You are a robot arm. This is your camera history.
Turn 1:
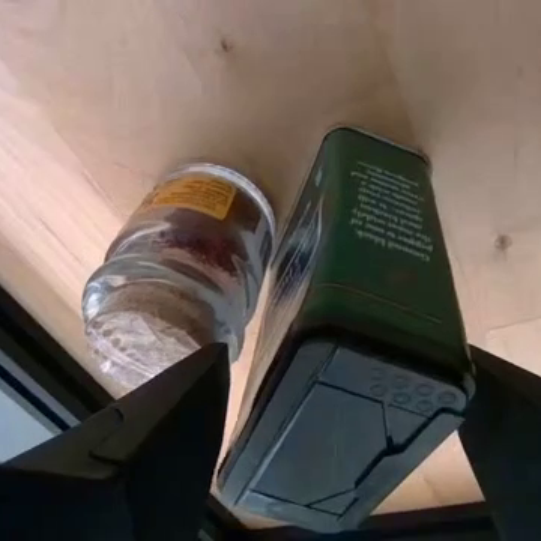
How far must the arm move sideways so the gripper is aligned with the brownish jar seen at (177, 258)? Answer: Estimate: 3.8 centimetres to the left.
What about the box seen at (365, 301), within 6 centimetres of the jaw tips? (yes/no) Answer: yes
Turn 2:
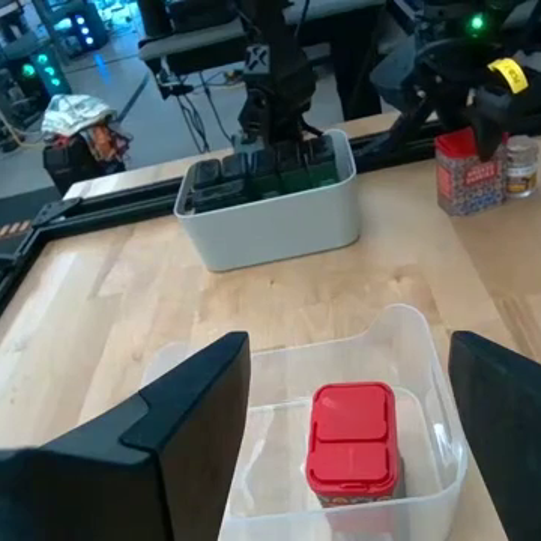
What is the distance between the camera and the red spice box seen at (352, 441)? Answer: The red spice box seen at (352, 441) sits about 26.0 centimetres away.
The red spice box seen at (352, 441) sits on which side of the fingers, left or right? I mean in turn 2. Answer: Looks like right.
